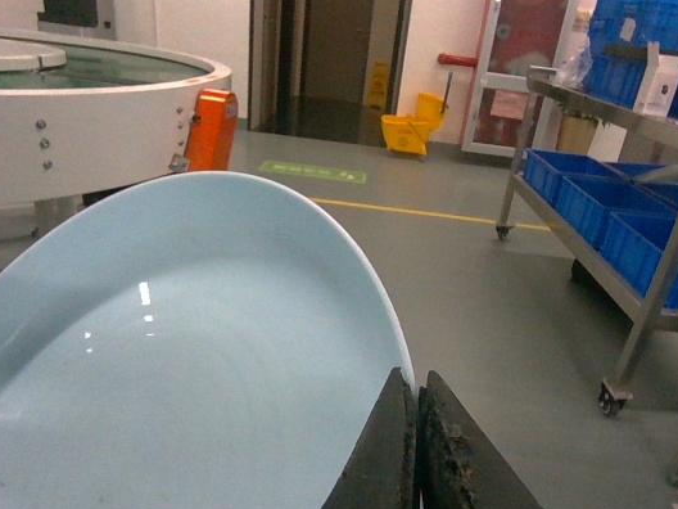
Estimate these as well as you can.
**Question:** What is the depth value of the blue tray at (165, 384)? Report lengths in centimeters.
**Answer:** 15.4 centimeters

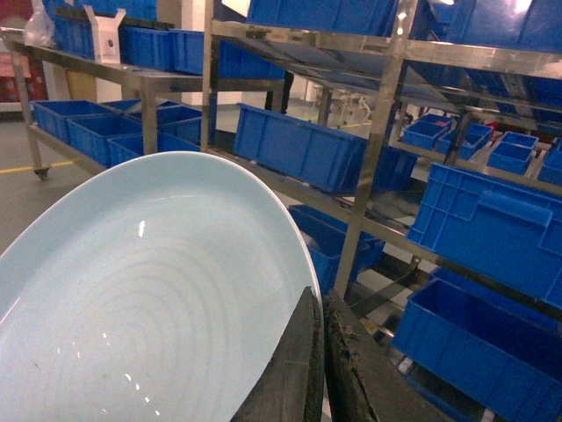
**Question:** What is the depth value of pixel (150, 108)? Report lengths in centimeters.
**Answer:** 137.2 centimeters

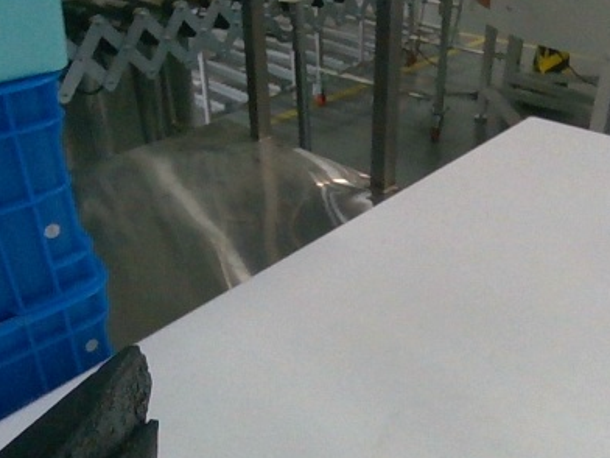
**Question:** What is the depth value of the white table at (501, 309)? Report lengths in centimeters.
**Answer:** 52.6 centimeters

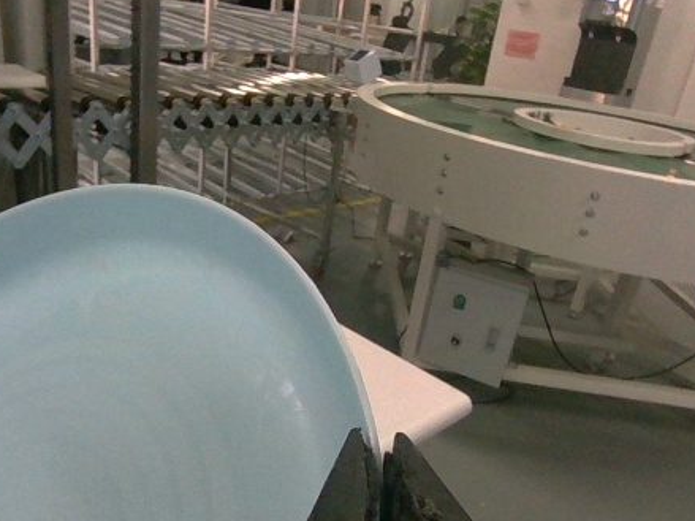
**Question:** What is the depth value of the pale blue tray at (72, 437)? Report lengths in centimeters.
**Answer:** 14.6 centimeters

